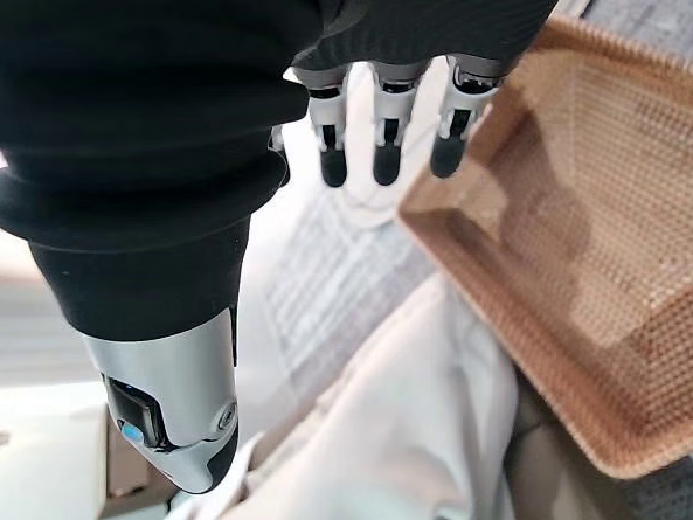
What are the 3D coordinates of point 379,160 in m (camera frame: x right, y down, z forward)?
(0.015, -0.045, 0.167)

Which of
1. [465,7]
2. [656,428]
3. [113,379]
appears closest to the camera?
[113,379]

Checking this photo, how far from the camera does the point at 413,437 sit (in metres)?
0.363

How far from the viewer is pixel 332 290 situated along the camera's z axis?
3.269 ft

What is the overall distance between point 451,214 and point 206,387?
52.1cm

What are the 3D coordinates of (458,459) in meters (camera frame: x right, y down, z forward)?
(0.108, 0.192, 0.350)

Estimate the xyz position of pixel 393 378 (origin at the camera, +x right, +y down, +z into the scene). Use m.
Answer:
(0.054, 0.133, 0.409)

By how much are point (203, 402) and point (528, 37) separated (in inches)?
5.16

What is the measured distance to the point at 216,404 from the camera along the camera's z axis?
76 mm

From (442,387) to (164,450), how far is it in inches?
13.97

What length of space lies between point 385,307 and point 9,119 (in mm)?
810

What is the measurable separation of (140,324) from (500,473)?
41.1 cm

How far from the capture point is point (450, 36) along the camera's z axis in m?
0.103

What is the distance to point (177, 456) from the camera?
0.251 ft

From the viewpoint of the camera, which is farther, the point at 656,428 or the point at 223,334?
the point at 656,428

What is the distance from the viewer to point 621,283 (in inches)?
15.73

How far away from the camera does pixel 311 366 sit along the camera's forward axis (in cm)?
104.0

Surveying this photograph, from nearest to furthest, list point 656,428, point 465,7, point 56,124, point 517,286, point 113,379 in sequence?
point 56,124, point 113,379, point 465,7, point 656,428, point 517,286

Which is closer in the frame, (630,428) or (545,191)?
(630,428)

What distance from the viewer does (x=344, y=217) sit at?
98.8cm

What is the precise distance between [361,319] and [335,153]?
29.94 inches

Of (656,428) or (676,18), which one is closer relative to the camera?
(656,428)

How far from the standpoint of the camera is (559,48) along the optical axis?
1.409ft
